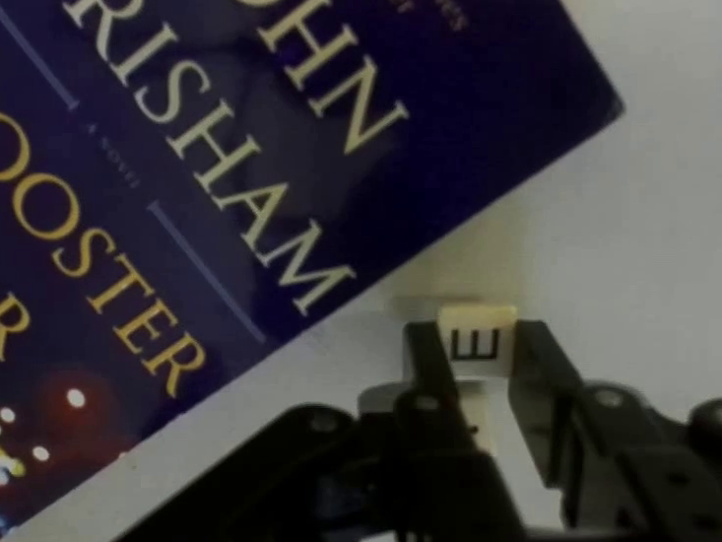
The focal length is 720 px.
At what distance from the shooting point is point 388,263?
14.5 centimetres

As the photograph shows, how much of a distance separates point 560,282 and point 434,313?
0.031m

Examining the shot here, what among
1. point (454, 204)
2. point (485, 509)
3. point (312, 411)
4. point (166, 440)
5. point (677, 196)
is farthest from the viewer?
point (166, 440)

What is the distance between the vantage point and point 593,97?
0.134 metres

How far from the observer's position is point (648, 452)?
0.103 meters

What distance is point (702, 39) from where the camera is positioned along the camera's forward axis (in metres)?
0.157

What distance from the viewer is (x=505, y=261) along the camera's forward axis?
17.2 centimetres

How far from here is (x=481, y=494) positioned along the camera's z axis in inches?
3.69

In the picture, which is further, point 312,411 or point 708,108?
point 708,108

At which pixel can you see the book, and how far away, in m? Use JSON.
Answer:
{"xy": [128, 176], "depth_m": 0.144}

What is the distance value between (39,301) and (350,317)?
2.77 inches

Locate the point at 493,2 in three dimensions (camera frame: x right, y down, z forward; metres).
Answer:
(0.024, -0.048, 0.130)

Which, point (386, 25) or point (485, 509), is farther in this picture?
point (386, 25)

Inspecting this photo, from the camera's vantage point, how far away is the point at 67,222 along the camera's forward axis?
0.147 metres

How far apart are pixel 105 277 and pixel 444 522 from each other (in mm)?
93

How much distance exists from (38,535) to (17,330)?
78 millimetres

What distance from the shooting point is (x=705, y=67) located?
6.22 inches

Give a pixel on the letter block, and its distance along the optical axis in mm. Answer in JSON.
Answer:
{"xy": [480, 344], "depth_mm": 169}

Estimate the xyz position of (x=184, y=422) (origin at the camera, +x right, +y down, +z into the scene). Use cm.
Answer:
(-4.6, 4.0, 18.8)
